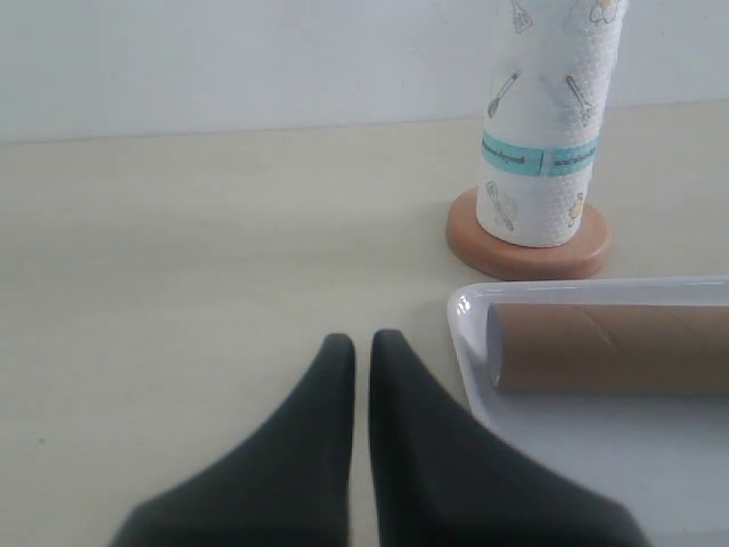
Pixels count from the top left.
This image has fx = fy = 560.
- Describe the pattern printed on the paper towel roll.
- Small kitchen utensil drawings
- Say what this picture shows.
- A gripper points over a light tabletop with a white tray holding a brown cylinder and a patterned paper towel roll standing on a round brown base.
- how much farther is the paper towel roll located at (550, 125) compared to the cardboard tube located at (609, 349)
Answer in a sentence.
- The paper towel roll located at (550, 125) sits 5.8 centimeters further back.
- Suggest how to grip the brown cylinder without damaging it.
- Close the gripper gently around its sides so it is not crushed.
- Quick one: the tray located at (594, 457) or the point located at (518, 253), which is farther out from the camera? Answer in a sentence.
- The more distant is the point located at (518, 253).
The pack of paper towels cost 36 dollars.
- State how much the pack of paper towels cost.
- 36 dollars
